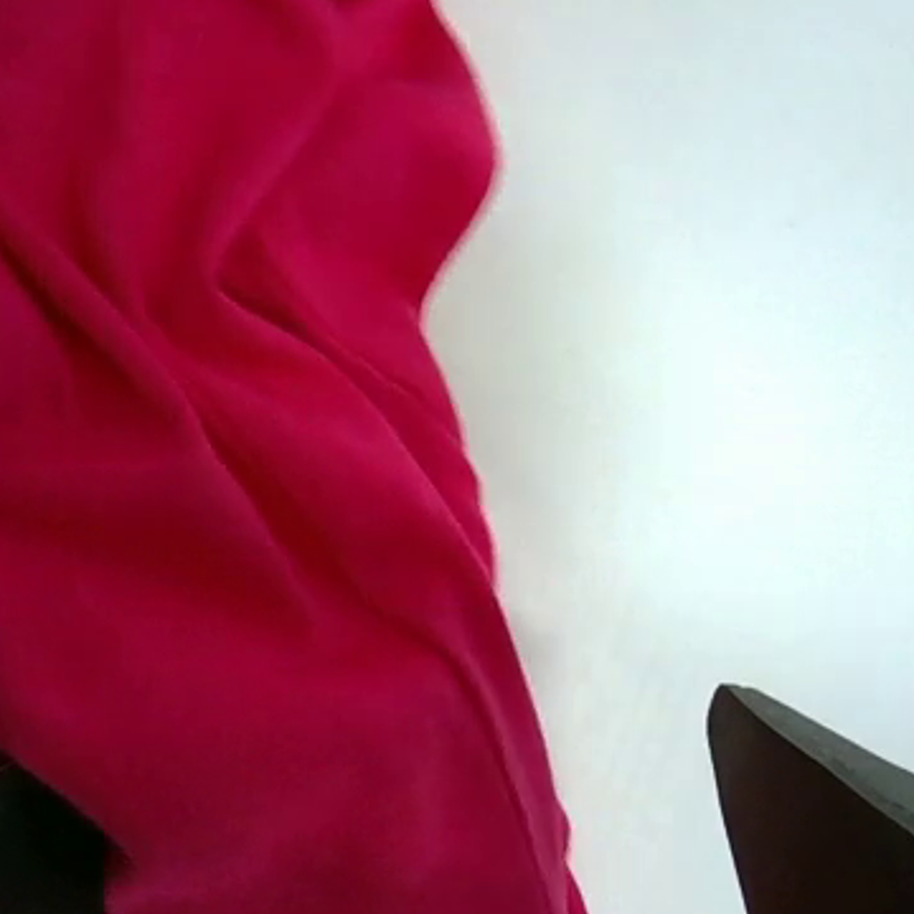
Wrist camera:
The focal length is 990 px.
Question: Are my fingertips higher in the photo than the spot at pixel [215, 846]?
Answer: yes

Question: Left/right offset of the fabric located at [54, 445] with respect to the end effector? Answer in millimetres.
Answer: left: 45 millimetres

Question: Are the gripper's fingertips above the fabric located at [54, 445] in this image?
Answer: no

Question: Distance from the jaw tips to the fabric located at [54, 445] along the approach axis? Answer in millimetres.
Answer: 10 millimetres

